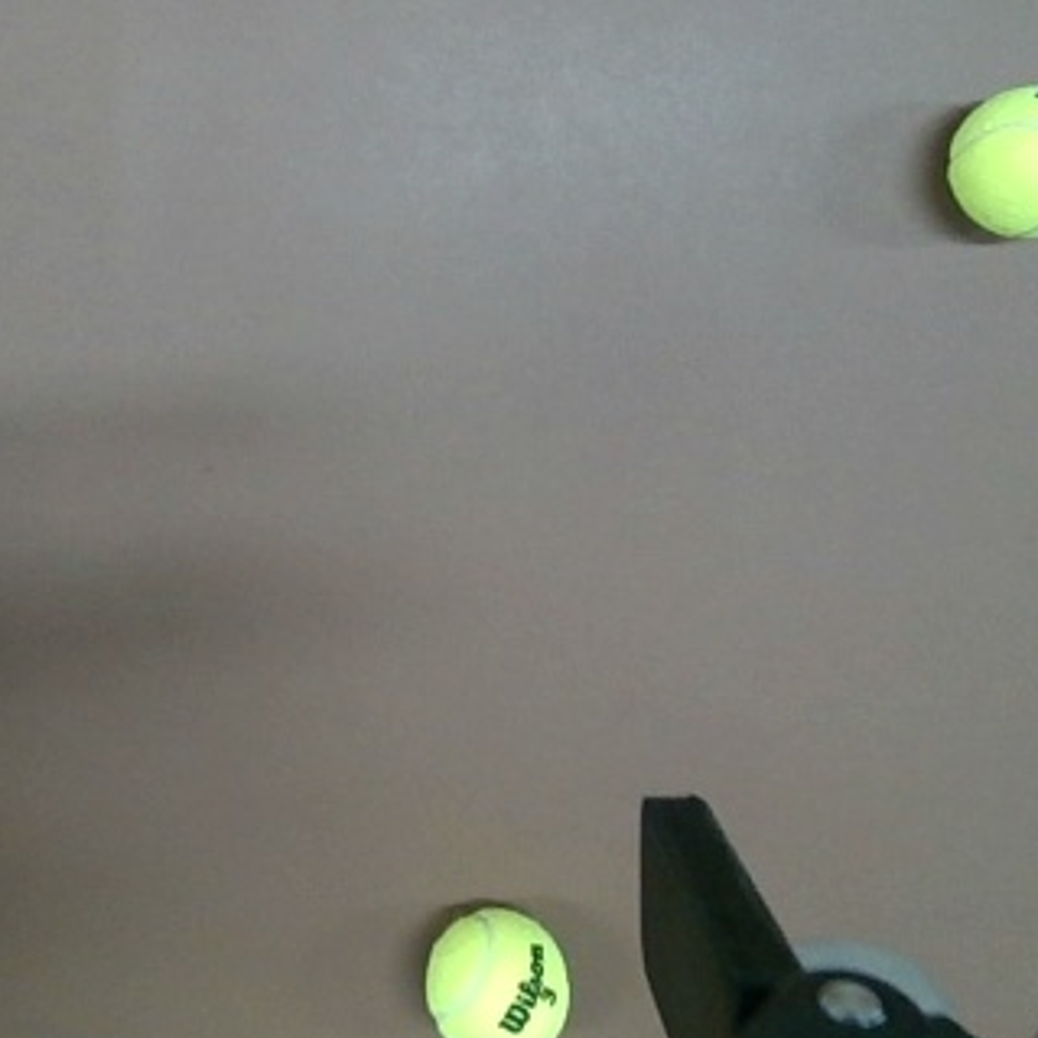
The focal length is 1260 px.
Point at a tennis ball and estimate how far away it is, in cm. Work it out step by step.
Location: (492, 981)
Edge pixels: (424, 987), (571, 987)
Size in pixels = 571 - 424 = 147 px
Real size: about 6.8 cm
Depth = focal length * real size / size in pixels = 1260 * 6.8 / 147 = 58.3 cm
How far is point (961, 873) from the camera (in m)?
0.62
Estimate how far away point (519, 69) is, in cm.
58.1
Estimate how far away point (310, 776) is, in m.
0.62
